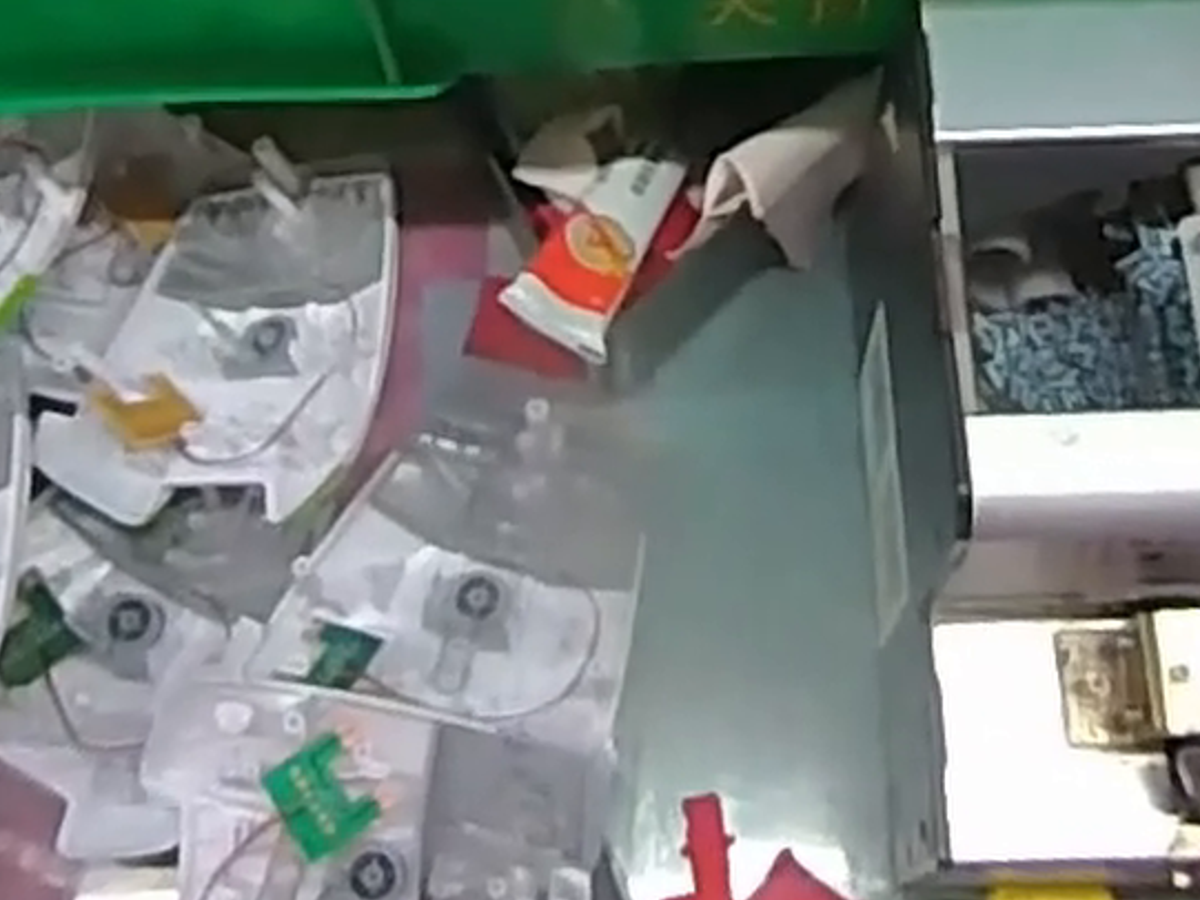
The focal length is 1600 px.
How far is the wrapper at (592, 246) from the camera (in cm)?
43.0
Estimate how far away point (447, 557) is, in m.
0.419
